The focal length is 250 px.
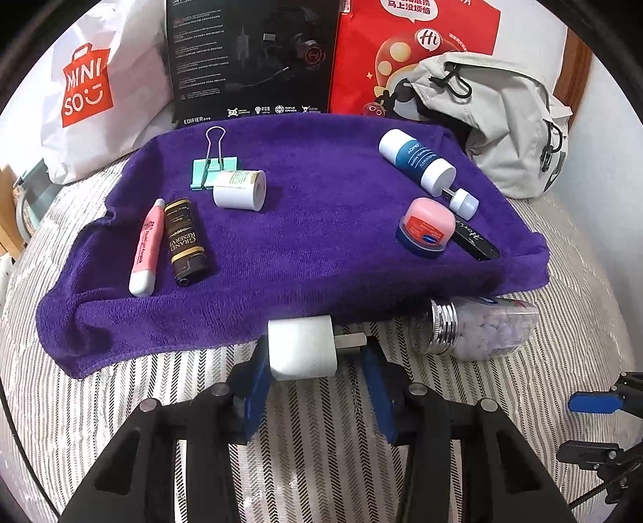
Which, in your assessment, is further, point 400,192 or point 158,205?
point 400,192

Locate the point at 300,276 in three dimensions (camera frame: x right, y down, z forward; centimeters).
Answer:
(-1.3, 0.9, 14.6)

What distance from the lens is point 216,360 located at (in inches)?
4.52

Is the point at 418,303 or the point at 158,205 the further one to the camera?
the point at 158,205

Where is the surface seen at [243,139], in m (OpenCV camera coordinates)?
(-0.079, -0.126, 0.222)

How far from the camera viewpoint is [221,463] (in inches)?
1.72

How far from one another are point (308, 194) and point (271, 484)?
19.4 centimetres

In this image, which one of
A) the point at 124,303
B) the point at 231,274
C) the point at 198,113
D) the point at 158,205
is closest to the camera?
the point at 124,303

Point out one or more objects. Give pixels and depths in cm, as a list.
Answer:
- silver cap (443,326): 10.5 cm
- purple towel (314,225): 17.2 cm
- white cube-shaped plug adapter (303,348): 9.8 cm

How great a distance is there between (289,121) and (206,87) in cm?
14.3

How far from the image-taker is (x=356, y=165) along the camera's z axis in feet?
0.74

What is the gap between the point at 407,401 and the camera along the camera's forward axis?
0.07 m

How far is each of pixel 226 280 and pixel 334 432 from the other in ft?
0.34

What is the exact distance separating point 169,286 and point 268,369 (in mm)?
88

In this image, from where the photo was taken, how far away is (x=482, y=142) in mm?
227

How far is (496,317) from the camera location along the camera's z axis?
0.347 ft

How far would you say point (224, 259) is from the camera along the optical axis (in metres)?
0.15

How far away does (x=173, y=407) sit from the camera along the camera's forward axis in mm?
64
